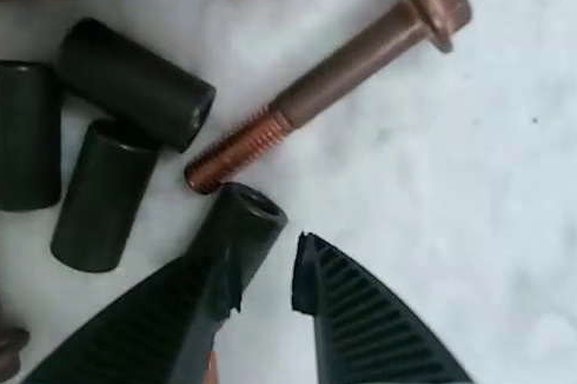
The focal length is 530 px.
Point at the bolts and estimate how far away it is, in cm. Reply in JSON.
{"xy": [353, 74], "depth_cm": 12.3}
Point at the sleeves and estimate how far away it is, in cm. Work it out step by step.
Pixel: (134, 81)
Edges: (62, 43), (203, 124)
Size in pixels = sqrt((203 - 62)**2 + (124 - 43)**2) = 163 px
True size ~ 3.6 cm
Depth = focal length * true size / size in pixels = 530 * 3.6 / 163 = 11.7 cm
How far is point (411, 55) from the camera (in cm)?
13.0
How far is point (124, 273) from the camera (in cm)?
14.5
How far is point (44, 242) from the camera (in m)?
0.144
